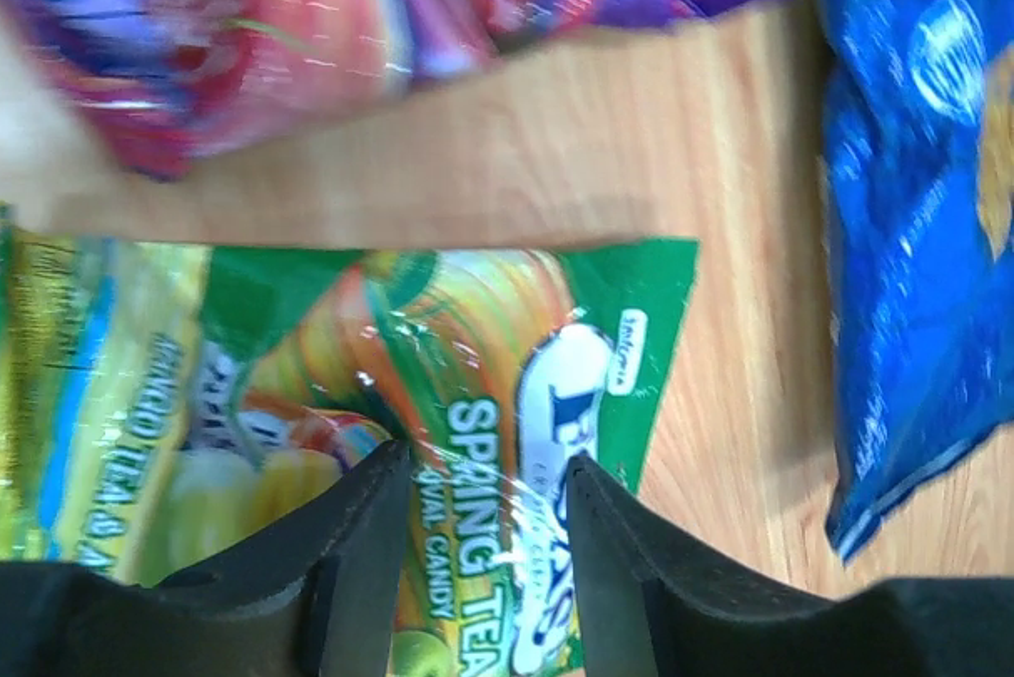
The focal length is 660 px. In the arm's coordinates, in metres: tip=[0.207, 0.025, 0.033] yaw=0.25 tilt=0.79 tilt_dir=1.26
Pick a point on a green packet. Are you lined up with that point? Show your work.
Green packet: pixel (181, 391)
Going straight down, the gripper lands at: (478, 460)
Offset right in the image ≈ -0.061 m
Offset up in the image ≈ 0.020 m
Image right, in the arm's axes = (cos(yaw), sin(yaw)) = (cos(0.25), sin(0.25)) = (0.969, 0.247)
Image up, in the arm's axes = (-sin(yaw), cos(yaw)) = (-0.247, 0.969)
Move = offset right × image right + offset up × image up = -0.061 × (0.969, 0.247) + 0.020 × (-0.247, 0.969) = (-0.064, 0.004) m
Target = tip + move = (0.207, 0.025) + (-0.064, 0.004) = (0.143, 0.029) m
Length of the move = √((-0.064)² + 0.004²) = 0.064 m
Lined up (within 0.02 m)? 0.064 ≥ 0.02, so no
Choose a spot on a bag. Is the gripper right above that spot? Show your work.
Bag: pixel (919, 119)
Going straight down, the gripper lands at: (478, 460)
Offset right in the image ≈ 0.117 m
Offset up in the image ≈ 0.084 m
Image right, in the arm's axes = (cos(yaw), sin(yaw)) = (cos(0.25), sin(0.25)) = (0.969, 0.247)
Image up, in the arm's axes = (-sin(yaw), cos(yaw)) = (-0.247, 0.969)
Move = offset right × image right + offset up × image up = 0.117 × (0.969, 0.247) + 0.084 × (-0.247, 0.969) = (0.093, 0.110) m
Target = tip + move = (0.207, 0.025) + (0.093, 0.110) = (0.300, 0.135) m
Length of the move = √(0.093² + 0.110²) = 0.144 m
Lined up (within 0.02 m)? 0.144 ≥ 0.02, so no
